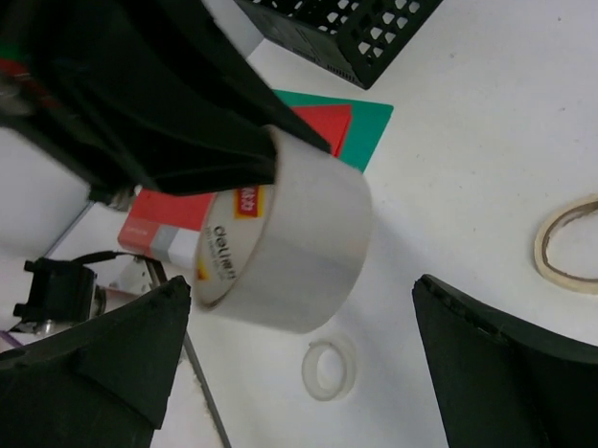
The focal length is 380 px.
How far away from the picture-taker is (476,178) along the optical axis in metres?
0.346

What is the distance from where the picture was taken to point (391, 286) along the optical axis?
35.5cm

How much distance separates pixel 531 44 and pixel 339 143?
213 mm

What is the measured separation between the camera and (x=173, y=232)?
49.8 cm

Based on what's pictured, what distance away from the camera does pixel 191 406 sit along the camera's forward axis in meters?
0.427

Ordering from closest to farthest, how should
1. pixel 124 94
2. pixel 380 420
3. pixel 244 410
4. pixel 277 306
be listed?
pixel 124 94 < pixel 277 306 < pixel 380 420 < pixel 244 410

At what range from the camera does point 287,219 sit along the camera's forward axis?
13.2cm

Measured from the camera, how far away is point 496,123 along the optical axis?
35.4cm

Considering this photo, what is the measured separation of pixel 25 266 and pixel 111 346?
1.240 ft

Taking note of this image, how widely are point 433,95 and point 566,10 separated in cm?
13.8

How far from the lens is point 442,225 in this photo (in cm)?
34.9

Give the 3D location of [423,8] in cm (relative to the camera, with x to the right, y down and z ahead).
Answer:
(14.4, -25.1, 43.2)

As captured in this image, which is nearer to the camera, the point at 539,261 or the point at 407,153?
the point at 539,261

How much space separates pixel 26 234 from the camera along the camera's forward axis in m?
0.737

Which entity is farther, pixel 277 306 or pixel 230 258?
pixel 230 258

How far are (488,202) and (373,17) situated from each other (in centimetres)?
23.2

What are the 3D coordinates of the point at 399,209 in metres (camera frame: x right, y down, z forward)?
(0.101, -0.015, 0.378)

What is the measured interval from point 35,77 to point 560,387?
0.427 ft

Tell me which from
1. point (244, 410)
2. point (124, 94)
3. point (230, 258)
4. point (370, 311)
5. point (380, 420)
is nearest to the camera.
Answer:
point (124, 94)

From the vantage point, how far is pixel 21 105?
0.102 m

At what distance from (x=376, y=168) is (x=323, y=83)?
162mm

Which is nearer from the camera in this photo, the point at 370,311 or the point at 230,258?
the point at 230,258

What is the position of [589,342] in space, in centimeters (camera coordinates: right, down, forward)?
(20.7, 8.4, 26.2)
